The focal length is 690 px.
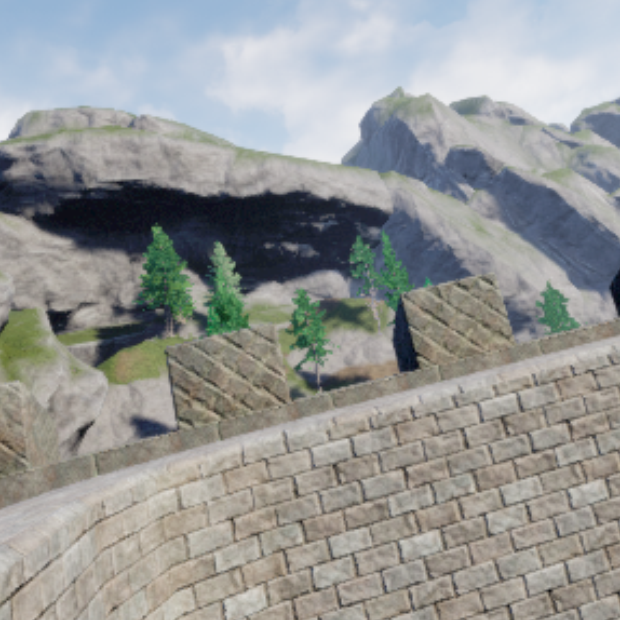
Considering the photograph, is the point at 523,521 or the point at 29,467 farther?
the point at 29,467

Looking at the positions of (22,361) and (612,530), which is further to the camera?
(22,361)

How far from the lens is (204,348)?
29.0ft

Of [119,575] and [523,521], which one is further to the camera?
[523,521]

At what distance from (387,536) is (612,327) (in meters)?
5.65

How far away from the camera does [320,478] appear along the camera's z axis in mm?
4489

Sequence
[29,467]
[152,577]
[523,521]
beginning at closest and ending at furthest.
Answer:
[152,577] < [523,521] < [29,467]

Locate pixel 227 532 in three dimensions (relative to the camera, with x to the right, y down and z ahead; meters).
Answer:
(-0.45, 1.22, 4.34)

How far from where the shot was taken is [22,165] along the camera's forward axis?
78091 millimetres

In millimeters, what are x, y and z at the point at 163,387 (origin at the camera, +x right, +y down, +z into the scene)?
(-13432, 6542, 68666)

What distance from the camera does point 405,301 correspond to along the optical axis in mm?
9075

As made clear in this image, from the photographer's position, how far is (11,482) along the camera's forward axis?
27.0 feet

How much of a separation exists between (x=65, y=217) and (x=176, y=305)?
16335mm

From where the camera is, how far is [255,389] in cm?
885

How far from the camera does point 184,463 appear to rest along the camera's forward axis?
14.2 feet

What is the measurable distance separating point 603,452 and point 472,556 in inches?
42.4

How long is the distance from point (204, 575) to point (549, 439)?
224 centimetres

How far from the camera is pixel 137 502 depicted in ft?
13.0

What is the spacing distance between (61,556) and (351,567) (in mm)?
2003

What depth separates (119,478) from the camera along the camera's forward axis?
4127 mm

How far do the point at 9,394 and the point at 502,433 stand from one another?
6216 millimetres

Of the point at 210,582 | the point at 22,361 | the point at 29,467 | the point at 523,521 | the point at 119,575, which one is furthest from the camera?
the point at 22,361

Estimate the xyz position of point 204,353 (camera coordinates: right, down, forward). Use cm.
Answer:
(-126, 44, 885)
